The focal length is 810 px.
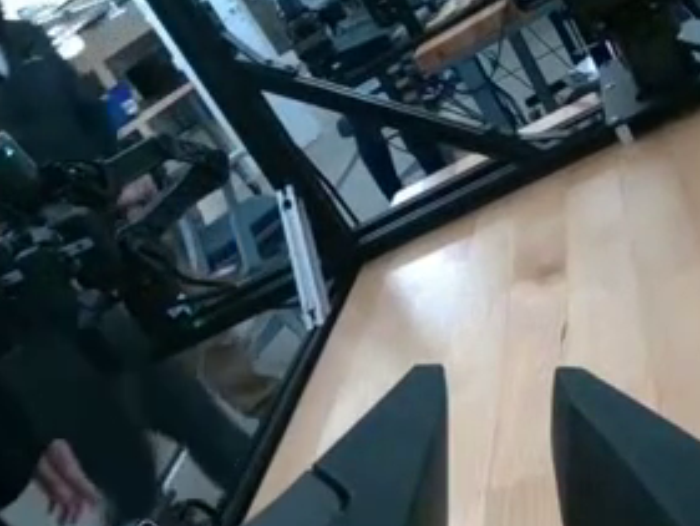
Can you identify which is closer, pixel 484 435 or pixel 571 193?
pixel 484 435

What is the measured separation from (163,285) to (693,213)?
605 millimetres

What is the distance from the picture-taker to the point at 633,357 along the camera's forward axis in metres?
0.432

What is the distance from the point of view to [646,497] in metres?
0.070

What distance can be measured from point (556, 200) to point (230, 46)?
0.336 metres

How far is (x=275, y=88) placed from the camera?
0.779 meters

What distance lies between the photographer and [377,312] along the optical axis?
71.0cm

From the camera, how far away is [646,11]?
2.195 ft

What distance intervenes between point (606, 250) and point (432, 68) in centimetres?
155.4

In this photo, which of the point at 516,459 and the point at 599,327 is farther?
the point at 599,327

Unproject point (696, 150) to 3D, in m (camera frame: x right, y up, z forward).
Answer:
(0.272, 0.088, 0.611)

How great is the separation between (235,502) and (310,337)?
215 mm

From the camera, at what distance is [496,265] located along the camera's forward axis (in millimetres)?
646

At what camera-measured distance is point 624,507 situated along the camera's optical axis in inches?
3.00

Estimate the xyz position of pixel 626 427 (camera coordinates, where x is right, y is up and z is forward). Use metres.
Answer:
(0.029, -0.017, 0.082)

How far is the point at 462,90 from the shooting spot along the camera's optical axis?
2.148 metres

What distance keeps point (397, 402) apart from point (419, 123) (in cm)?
68.6

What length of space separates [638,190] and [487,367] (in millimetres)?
206

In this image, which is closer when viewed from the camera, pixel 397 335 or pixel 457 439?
pixel 457 439

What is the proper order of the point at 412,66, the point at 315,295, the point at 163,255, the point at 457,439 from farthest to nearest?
the point at 412,66, the point at 163,255, the point at 315,295, the point at 457,439

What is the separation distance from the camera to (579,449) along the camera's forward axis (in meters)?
0.091

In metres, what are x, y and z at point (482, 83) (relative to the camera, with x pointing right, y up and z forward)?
(0.347, 0.466, 2.085)

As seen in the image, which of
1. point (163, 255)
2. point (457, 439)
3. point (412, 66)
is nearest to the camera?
point (457, 439)
